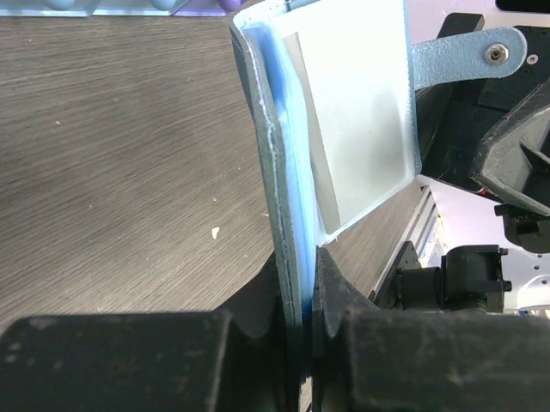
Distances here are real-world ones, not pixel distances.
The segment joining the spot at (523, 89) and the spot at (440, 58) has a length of 6.8 centimeters.
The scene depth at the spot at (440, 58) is 16.6 centimeters.
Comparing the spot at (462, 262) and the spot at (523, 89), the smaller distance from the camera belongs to the spot at (523, 89).
